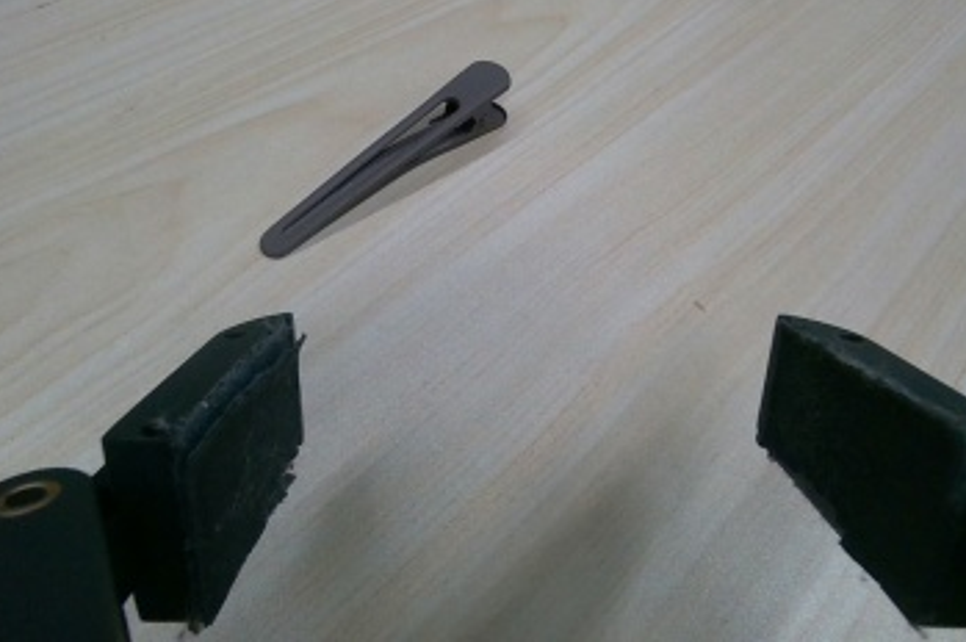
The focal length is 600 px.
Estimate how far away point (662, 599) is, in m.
0.11
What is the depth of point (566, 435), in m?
0.13
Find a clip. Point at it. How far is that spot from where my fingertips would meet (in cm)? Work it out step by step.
Where the fingertips would meet: pixel (530, 350), depth ≈ 11.4 cm
Clip: pixel (471, 117), depth ≈ 16.1 cm
Ahead = object depth - fingertip depth = 16.1 - 11.4 = 4.7 cm
Right of the fingertips ≈ -1.1 cm
Down from the fingertips ≈ -5.9 cm
Straight-line distance = sqrt(ahead^2 + right^2 + down^2) = sqrt(4.7^2 + (-1.1)^2 + (-5.9)^2) = 7.6 cm
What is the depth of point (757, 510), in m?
0.12
